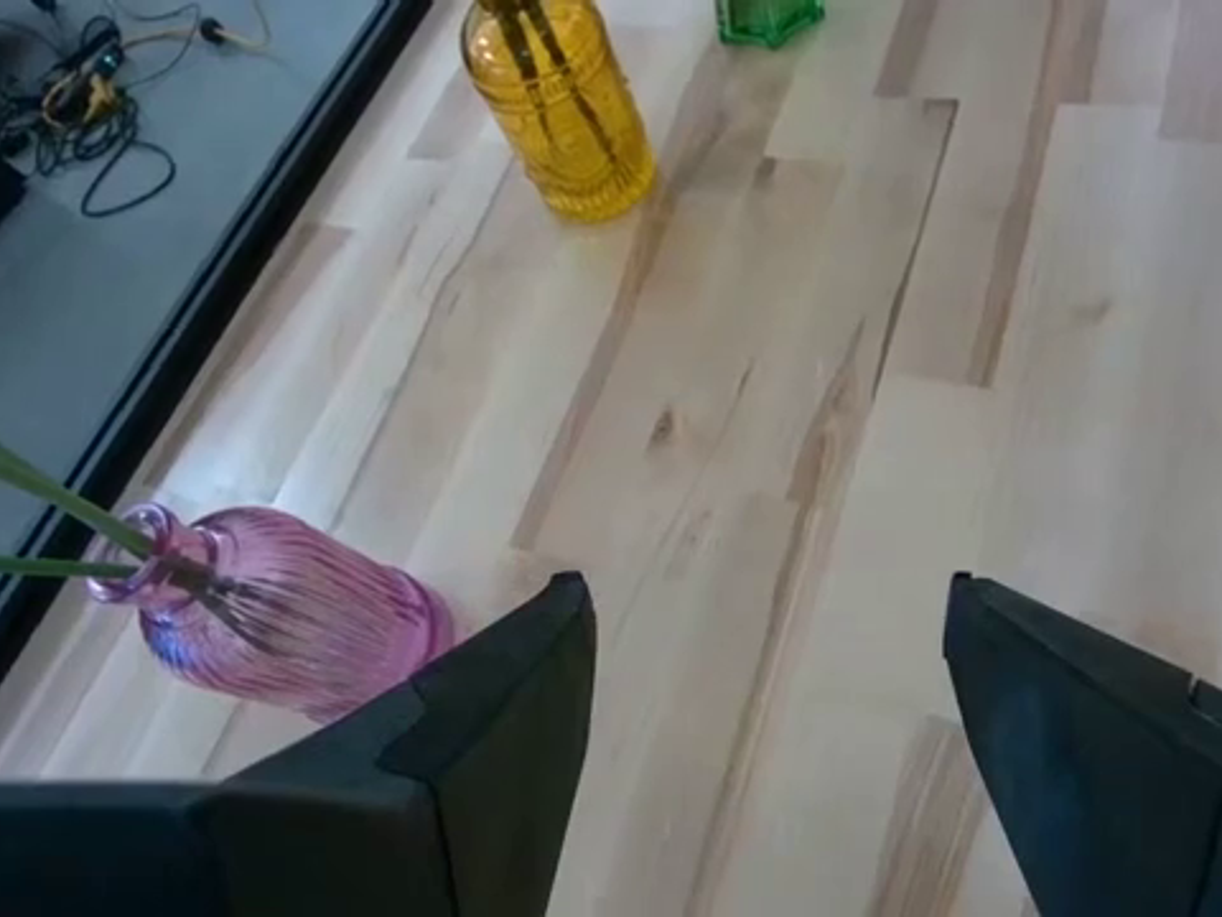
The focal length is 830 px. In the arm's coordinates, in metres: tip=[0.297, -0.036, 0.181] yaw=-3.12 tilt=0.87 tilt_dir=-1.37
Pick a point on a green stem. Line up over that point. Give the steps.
Green stem: pixel (16, 569)
Spot straight below the gripper: (856, 792)
Error right in the image: about -0.204 m
Error up in the image: about 0.043 m
Image right, in the arm's axes = (cos(yaw), sin(yaw)) = (cos(-3.12), sin(-3.12)) = (-1.000, -0.022)
Image up, in the arm's axes = (-sin(yaw), cos(yaw)) = (0.022, -1.000)
Move = error right * image right + error up * image up = -0.204 * (-1.000, -0.022) + 0.043 * (0.022, -1.000) = (0.205, -0.039) m
New position = tip + move = (0.297, -0.036) + (0.205, -0.039) = (0.502, -0.075) m
Length of the move = sqrt(0.205^2 + (-0.039)^2) = 0.209 m
Lined up to begin with (within 0.02 m)? 0.209 >= 0.02, so no
